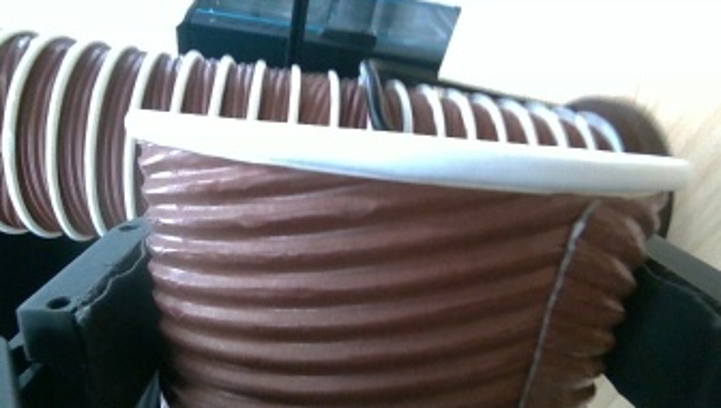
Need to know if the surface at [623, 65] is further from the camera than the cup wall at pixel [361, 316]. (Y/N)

Y

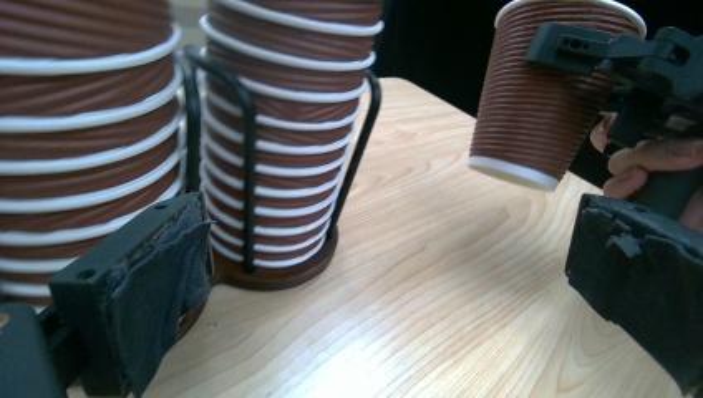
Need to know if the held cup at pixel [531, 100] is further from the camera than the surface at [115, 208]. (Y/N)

Y

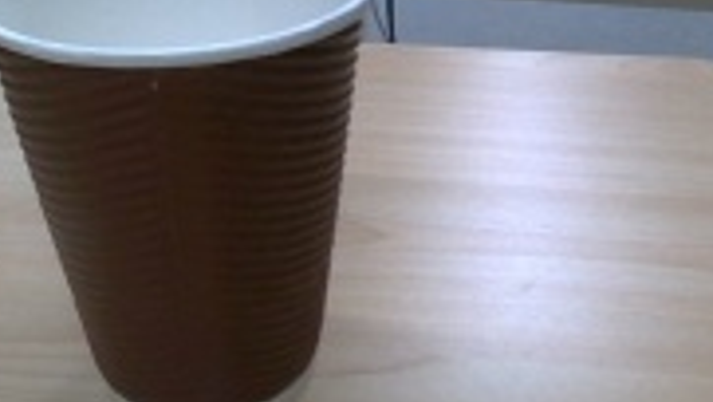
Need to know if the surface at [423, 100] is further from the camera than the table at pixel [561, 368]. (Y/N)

Y

